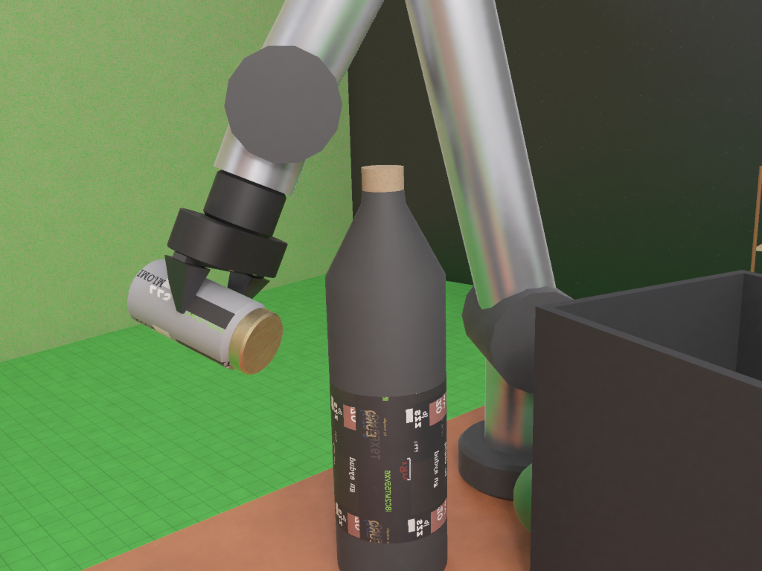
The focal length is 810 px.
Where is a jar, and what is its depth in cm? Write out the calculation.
Location: (207, 320)
Edge pixels: (133, 280), (276, 352)
Size in the image = √((276 - 133)² + (352 - 280)²) = 160 px
Physical size ≈ 13.8 cm
Distance = focal length · physical size / size in the image = 810 · 13.8 / 160 = 69.9 cm
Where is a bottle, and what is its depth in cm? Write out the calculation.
Location: (388, 386)
Edge pixels: (329, 368), (446, 367)
Size in the image = √((446 - 329)² + (368 - 367)²) = 117 px
Physical size ≈ 8.5 cm
Distance = focal length · physical size / size in the image = 810 · 8.5 / 117 = 58.8 cm
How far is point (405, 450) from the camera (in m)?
0.577
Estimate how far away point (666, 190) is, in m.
3.290
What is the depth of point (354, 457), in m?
0.585
